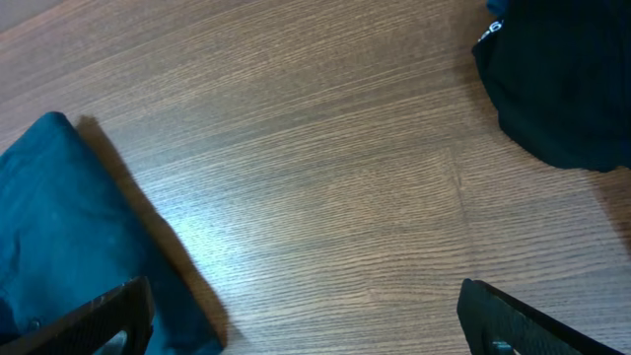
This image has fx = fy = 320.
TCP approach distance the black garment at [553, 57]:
142 mm
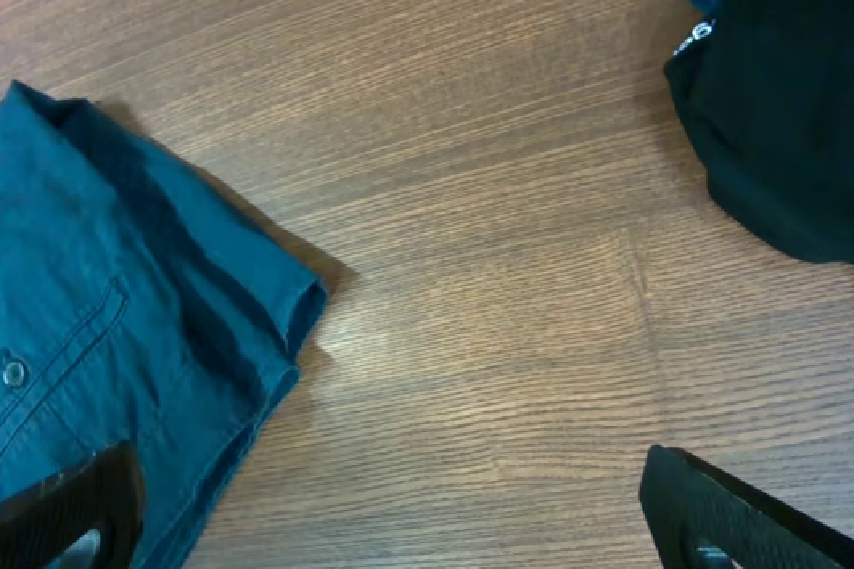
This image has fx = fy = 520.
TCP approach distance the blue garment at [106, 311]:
169 mm
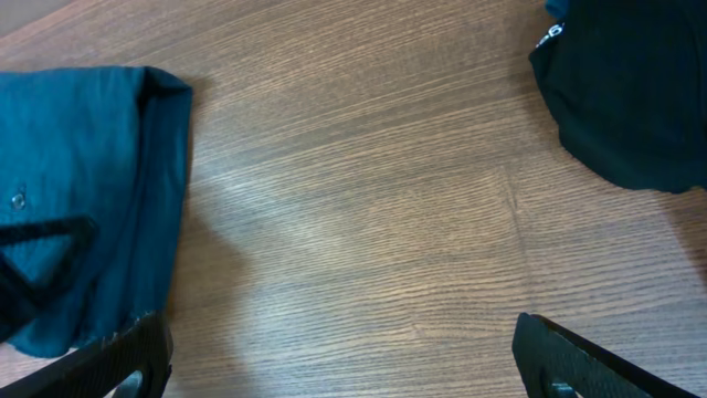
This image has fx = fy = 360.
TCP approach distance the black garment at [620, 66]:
142 mm
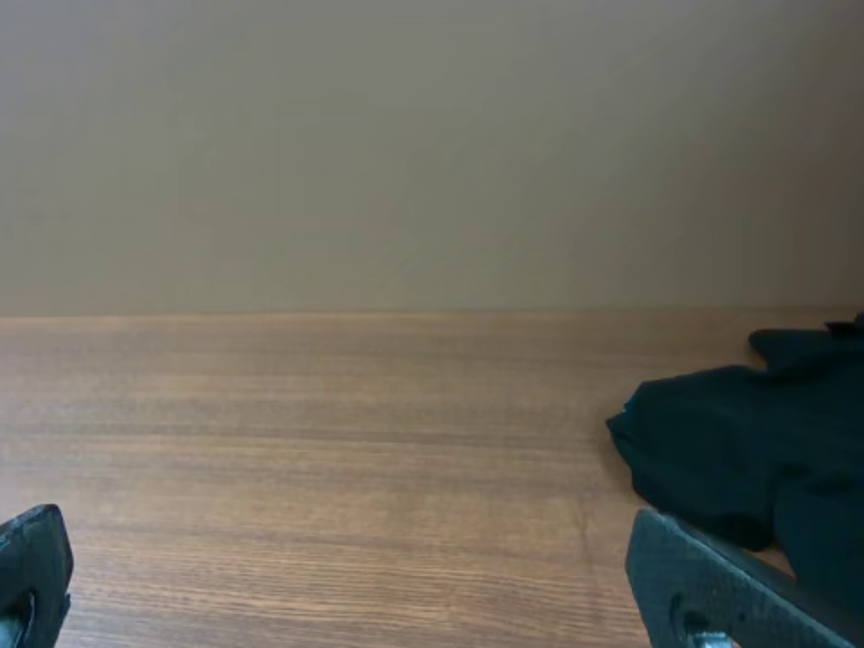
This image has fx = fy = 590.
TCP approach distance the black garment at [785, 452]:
214 mm
